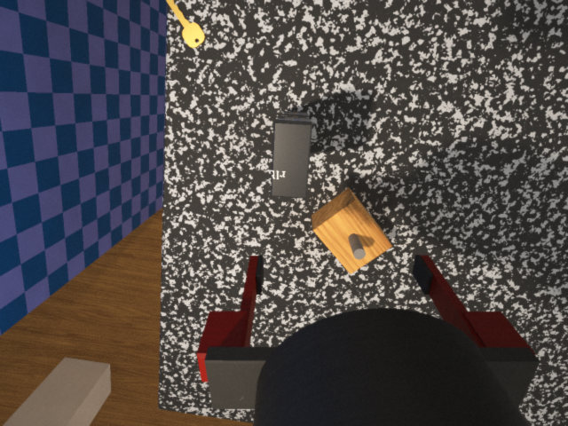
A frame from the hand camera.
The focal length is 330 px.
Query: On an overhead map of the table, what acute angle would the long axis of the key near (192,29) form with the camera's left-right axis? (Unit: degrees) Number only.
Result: 57
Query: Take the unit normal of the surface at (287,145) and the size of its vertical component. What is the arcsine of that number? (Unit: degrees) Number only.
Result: 90
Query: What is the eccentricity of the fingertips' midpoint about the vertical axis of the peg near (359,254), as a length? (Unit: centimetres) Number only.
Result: 6
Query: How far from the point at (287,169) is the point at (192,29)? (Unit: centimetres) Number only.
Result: 21
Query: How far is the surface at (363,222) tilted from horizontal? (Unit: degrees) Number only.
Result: 0
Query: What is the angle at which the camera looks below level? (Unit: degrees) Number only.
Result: 71
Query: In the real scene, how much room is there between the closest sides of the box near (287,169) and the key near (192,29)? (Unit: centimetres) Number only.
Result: 10
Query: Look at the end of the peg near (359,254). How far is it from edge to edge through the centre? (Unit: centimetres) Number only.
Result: 1
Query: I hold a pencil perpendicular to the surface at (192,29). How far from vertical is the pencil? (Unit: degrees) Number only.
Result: 1
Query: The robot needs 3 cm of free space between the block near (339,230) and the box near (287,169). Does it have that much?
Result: yep
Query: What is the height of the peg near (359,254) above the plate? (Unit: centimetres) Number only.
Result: 3
